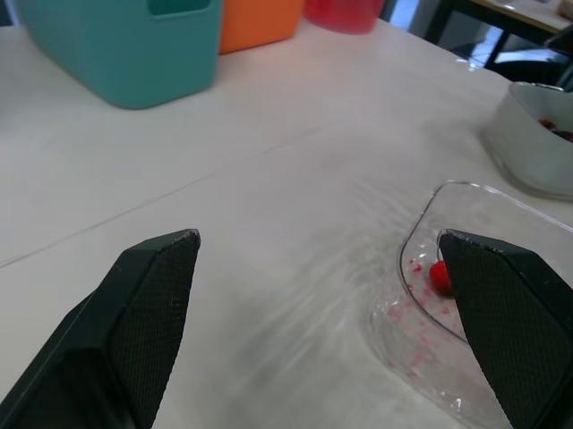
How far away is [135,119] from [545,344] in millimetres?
391

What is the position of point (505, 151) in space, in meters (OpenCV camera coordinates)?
(0.268, -0.079, 0.435)

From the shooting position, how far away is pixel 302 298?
0.841ft

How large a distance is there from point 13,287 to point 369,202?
0.943 feet

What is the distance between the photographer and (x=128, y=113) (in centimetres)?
37.5

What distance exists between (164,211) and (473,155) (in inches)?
14.83

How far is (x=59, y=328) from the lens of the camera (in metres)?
0.059

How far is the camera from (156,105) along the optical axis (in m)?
0.395

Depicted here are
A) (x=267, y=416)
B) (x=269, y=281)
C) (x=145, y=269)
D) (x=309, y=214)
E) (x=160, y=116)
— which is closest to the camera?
(x=145, y=269)

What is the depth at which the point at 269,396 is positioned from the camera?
0.678 feet

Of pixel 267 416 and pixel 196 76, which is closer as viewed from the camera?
pixel 267 416

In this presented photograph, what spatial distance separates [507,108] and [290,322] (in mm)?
391

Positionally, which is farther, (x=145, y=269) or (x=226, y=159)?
(x=226, y=159)

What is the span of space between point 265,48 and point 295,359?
1.616 ft

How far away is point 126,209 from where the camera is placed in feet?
0.930

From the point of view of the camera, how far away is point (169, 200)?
0.982 feet

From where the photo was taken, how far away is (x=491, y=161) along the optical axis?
1.461ft

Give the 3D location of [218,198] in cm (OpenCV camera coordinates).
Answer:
(-6.1, -1.4, 31.1)

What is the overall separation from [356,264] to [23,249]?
0.798ft

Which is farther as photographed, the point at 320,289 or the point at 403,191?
the point at 403,191

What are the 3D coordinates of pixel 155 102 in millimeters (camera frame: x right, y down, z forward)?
(-148, -126, 391)

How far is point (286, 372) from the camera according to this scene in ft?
0.718

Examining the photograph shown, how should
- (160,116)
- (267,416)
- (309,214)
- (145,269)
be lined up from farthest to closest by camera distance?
(160,116), (309,214), (267,416), (145,269)
